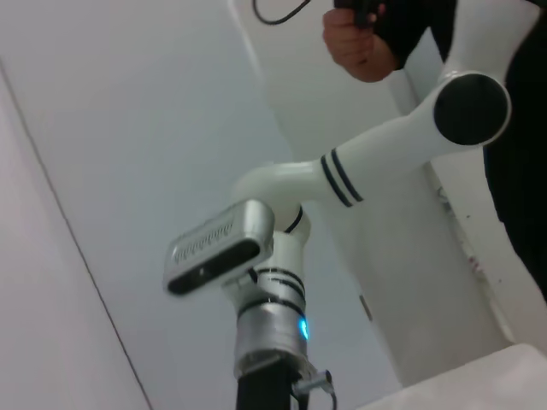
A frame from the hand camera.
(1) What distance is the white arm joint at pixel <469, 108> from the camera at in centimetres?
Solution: It's about 47.5 cm away.
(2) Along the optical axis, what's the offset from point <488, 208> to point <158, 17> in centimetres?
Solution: -92.7 cm.
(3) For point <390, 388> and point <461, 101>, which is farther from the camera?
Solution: Point <390, 388>, by depth.
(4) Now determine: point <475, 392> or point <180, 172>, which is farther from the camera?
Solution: Looks like point <180, 172>.
